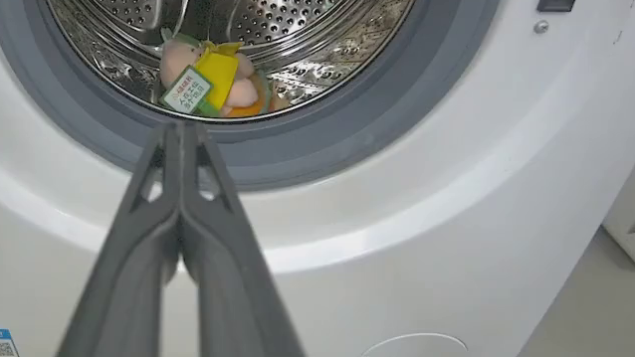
Depth reading at point column 572, row 242? A rough figure will do. Say it as you would aloud. Answer: Nineteen inches.
How far from the camera would you say point column 480, row 33 is? A rough figure will do. Say it as you would aloud. Answer: Fourteen inches.
Find the distance between point column 586, row 343 and the camera. A rough figure will do. Say it as you would aloud. Answer: Thirty inches.
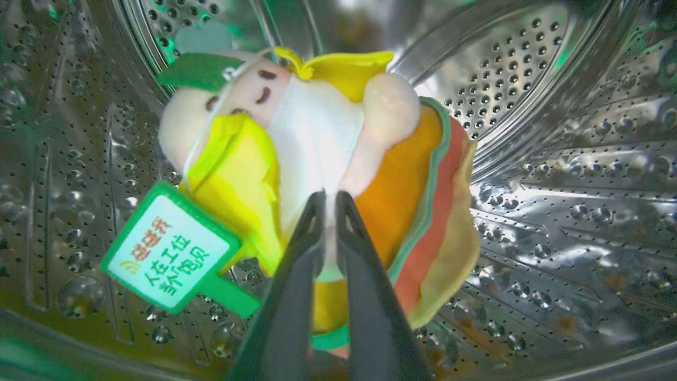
Depth reading at point column 378, row 197? A rough figure will do. Say it as you would aloud. Answer: Four inches.
How far from the camera would you say point column 351, row 66 is? A rough figure will do. Say it as you would aloud. Answer: Four inches.
Find the distance between point column 401, row 141 and the camera. A rough figure will do. Say it as you would aloud. Answer: Four inches.
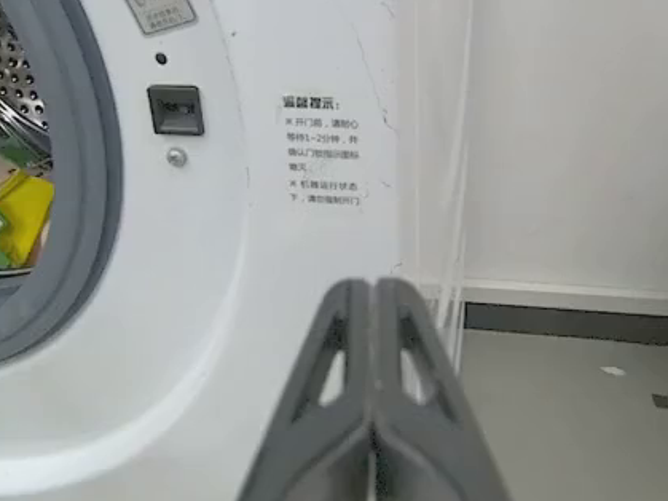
Depth reading at point column 522, row 378? A rough figure will do. Say it as you would aloud. Answer: Thirty-five inches.
How far from the camera would you say point column 139, row 58 is? A rough figure will do. Say it as you would aloud. Answer: Thirteen inches.
Find the distance between point column 544, row 442 and the camera. A rough figure will do. Say it as you would aloud. Answer: Thirty-one inches.
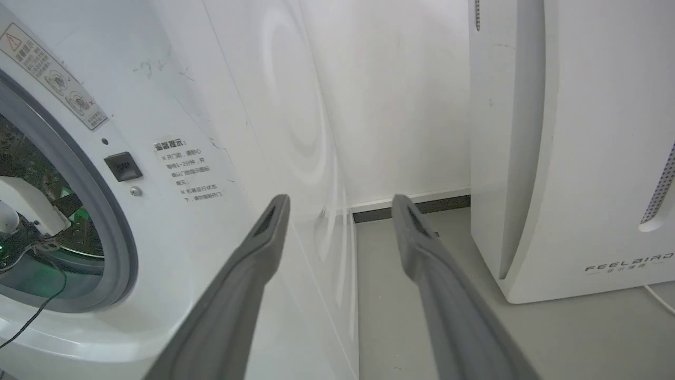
Depth reading at point column 431, row 188? A rough figure will do. Say it as you would aloud. Answer: Twenty-nine inches.
How far from the camera would you say point column 620, row 191 is? A rough figure will do. Say it as you would aloud. Answer: Thirteen inches.
Find the distance between point column 315, row 273 and the camera. A rough figure will do. Say it as you would aloud. Answer: Twelve inches.
